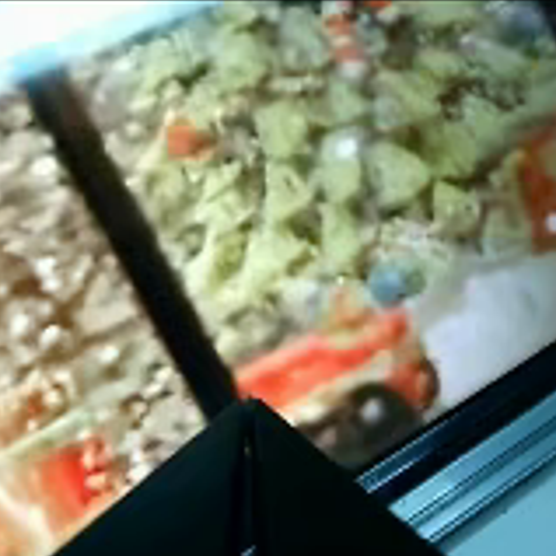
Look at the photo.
closer to viewer the spot at pixel (393, 445) vs the spot at pixel (47, 382) = the spot at pixel (47, 382)
distance from camera to the spot at pixel (372, 319) = 53 cm
est. distance the spot at pixel (103, 323) to the spot at pixel (372, 319) = 17 cm
measured distance the spot at pixel (512, 526) to the spot at pixel (393, 445) = 10 cm
direct distance the spot at pixel (47, 382)–the spot at pixel (505, 264) = 31 cm
depth reading for the spot at pixel (505, 264) = 57 cm
